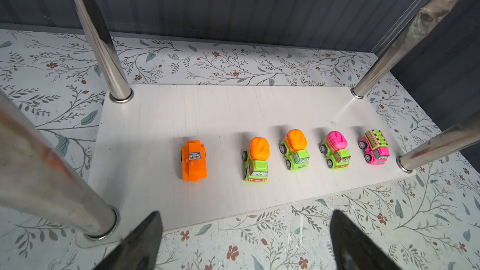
* **fingertips to the chrome leg at (19, 174):** 0.106 m
* **forward gap from the fingertips along the approach axis to the orange vehicle at (194, 155):** 0.125 m
* **L/R of the orange vehicle at (194, 155) w.r.t. gripper:** Left
